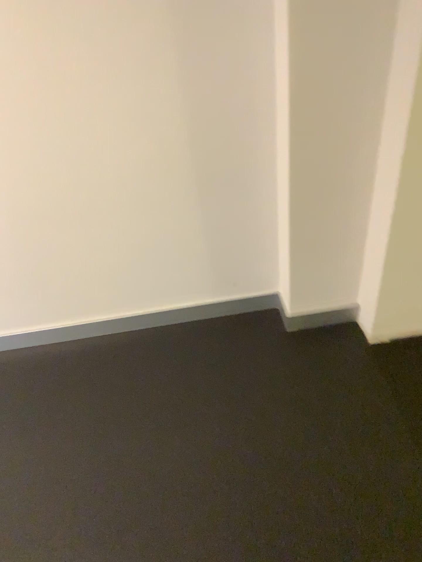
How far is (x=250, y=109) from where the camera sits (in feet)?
4.20

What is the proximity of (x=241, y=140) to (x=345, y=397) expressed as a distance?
865mm

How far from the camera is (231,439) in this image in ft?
4.71

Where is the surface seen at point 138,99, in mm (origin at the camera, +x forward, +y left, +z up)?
(1234, 194, 479)

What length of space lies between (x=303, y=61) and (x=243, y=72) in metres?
0.18

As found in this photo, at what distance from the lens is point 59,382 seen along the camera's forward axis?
167cm

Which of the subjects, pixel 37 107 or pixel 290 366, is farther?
pixel 290 366

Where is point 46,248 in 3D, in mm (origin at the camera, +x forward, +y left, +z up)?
(1527, 543, 103)

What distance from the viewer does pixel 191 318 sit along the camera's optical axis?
1797 mm

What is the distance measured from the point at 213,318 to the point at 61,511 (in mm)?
820

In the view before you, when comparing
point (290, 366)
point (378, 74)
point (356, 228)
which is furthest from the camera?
point (290, 366)

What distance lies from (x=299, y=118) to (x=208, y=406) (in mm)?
924

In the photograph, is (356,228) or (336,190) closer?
(336,190)

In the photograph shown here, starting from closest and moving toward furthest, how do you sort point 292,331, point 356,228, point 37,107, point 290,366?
point 37,107 < point 356,228 < point 290,366 < point 292,331

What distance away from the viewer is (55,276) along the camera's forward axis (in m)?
1.61

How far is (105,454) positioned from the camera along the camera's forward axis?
1.45 metres

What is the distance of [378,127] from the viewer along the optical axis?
3.99 ft

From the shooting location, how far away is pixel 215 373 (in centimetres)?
162

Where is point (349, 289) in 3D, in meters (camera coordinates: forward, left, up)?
(1.63, -0.48, -0.04)

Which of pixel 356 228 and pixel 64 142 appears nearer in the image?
pixel 64 142

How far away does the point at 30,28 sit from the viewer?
1.10 meters

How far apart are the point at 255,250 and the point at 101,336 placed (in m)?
0.69

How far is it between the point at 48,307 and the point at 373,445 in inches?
46.9
